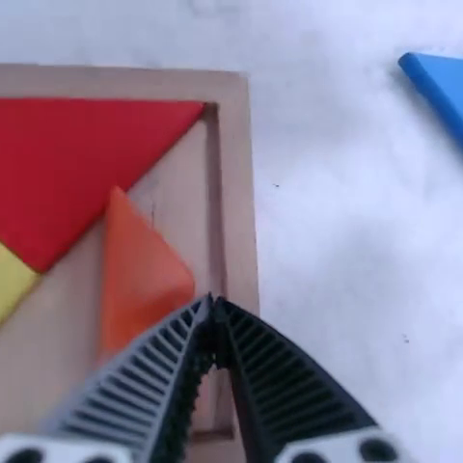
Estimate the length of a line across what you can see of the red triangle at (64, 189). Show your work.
Actual span: about 4.4 cm
Edges: (64, 252), (66, 100)
Span in the image = sqrt((66 - 64)^2 + (252 - 100)^2) = 152 px
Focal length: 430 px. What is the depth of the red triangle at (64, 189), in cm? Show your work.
Depth = focal length * actual span / span in the image = 430 * 4.4 / 152 = 12.4 cm
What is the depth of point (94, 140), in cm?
12.7
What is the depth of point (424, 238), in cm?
15.0
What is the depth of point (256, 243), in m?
0.140
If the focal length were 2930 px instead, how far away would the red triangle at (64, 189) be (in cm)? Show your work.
Depth = focal length * actual span / span in the image = 2930 * 4.4 / 152 = 84.8 cm
